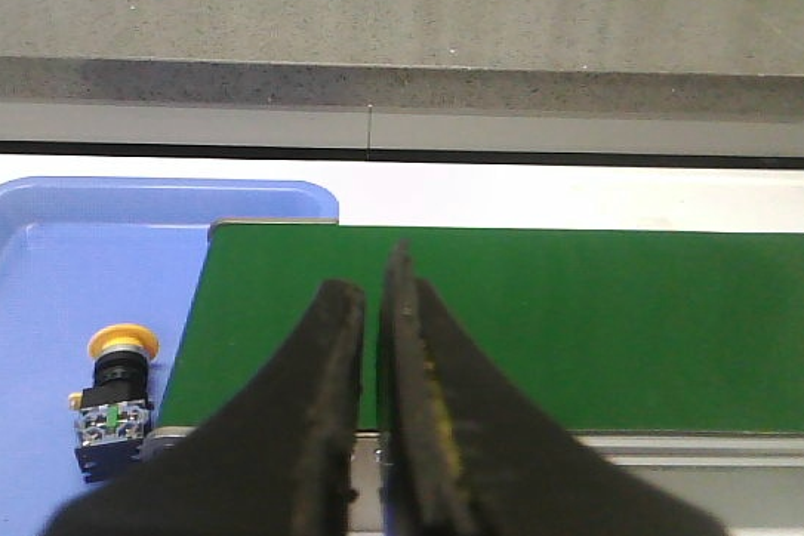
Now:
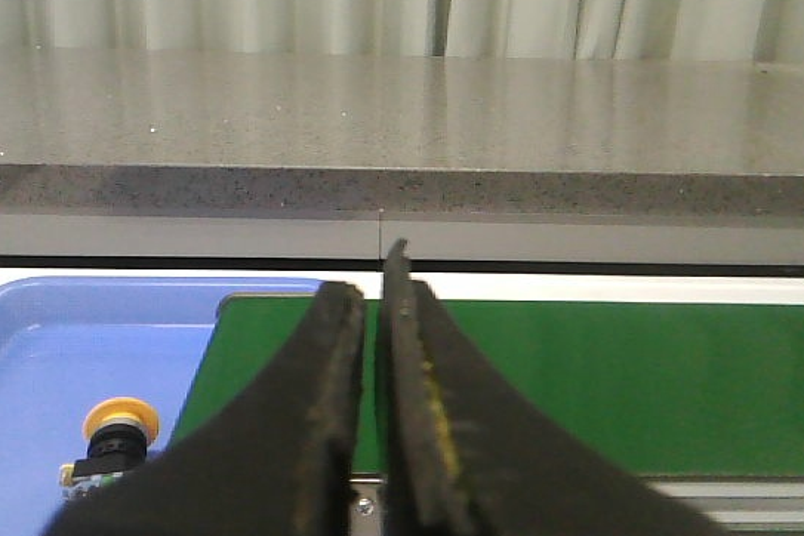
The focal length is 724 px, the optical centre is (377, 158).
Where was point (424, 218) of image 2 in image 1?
[413, 113]
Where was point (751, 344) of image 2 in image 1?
[717, 279]
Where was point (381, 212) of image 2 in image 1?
[370, 107]
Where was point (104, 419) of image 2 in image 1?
[107, 345]
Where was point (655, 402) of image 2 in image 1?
[618, 347]
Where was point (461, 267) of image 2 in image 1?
[448, 157]
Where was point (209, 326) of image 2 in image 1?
[203, 233]
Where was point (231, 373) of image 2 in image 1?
[223, 312]
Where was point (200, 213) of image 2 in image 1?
[187, 106]
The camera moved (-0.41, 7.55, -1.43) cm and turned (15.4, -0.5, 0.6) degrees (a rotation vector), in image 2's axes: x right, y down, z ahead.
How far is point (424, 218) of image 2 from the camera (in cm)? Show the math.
Match in image 1: (413, 113)
Lens distortion: small
Corrected for the turn = (413, 113) rotated by (-15.4, 0.5, -0.6) degrees = (421, 309)
Parallax in y = 309 − 218 = 91 px
Pixels from centre = 309 − 158 = 151 px
Depth = (focal length × move down − pixels from centre × move ahead) ÷ parallax = (724 × 7.55 − 151 × (-1.43)) ÷ 91 = (5466.2 − (-215.93)) ÷ 91 = 5682.13 ÷ 91 = 62.4 cm
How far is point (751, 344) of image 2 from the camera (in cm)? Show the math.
Match in image 1: (717, 279)
Lens distortion: small
Corrected for the turn = (717, 279) rotated by (-15.4, 0.5, -0.6) degrees = (757, 491)
Parallax in y = 491 − 344 = 147 px
Pixels from centre = 491 − 158 = 333 px
Depth = (focal length × move down − pixels from centre × move ahead) ÷ parallax = (724 × 7.55 − 333 × (-1.43)) ÷ 147 = (5466.2 − (-476.19)) ÷ 147 = 5942.39 ÷ 147 = 40.4 cm
